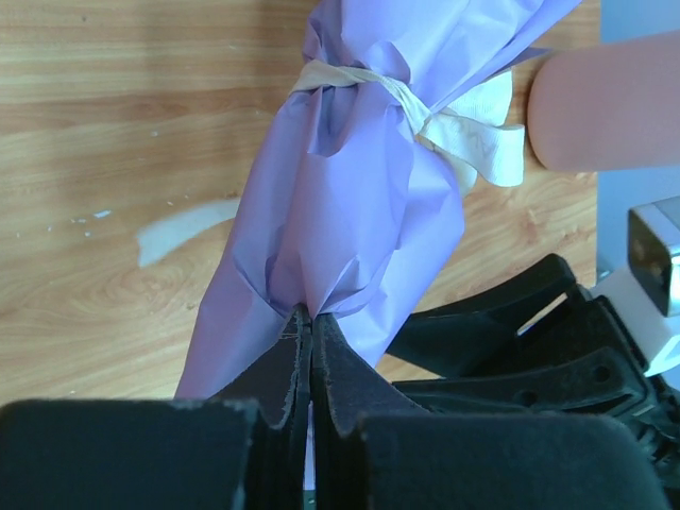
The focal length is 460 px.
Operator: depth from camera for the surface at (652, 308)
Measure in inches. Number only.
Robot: 8.5
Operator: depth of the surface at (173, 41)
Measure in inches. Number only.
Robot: 10.1
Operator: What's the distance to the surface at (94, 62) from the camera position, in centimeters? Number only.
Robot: 23.2
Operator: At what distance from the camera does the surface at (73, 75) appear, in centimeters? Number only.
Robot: 22.7
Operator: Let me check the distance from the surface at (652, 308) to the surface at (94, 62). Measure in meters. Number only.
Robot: 0.300
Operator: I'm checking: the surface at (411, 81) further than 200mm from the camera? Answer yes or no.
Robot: no
